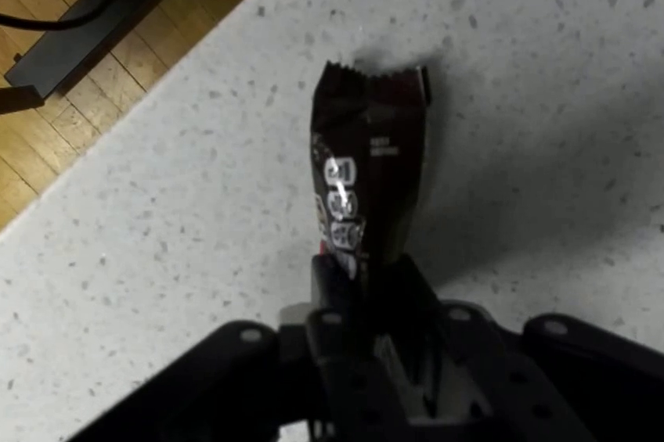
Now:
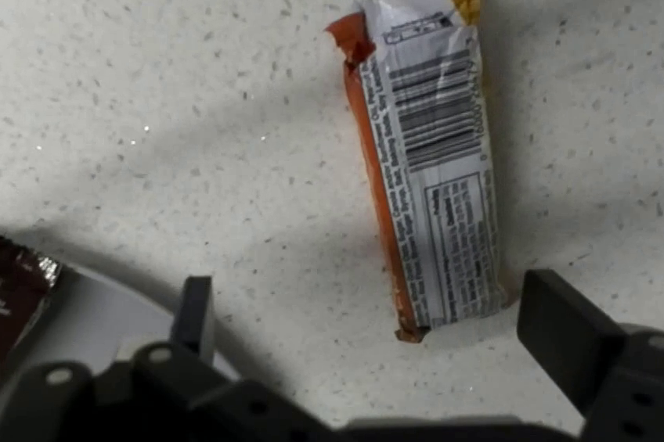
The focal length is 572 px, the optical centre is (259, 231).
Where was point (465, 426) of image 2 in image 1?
on the gripper
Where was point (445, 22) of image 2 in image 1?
out of view
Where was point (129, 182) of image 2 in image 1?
hidden
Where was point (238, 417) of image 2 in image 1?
on the gripper
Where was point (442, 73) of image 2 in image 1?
out of view
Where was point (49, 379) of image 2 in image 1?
on the gripper
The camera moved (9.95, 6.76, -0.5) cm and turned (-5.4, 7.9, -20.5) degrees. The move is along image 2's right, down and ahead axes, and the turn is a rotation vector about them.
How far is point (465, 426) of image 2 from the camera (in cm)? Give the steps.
Match in image 1: it moves with the camera, so can't triangulate
Depth ≈ 9.3 cm
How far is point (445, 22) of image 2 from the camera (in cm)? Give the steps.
Match in image 1: out of view, so can't triangulate
Depth ≈ 16.5 cm
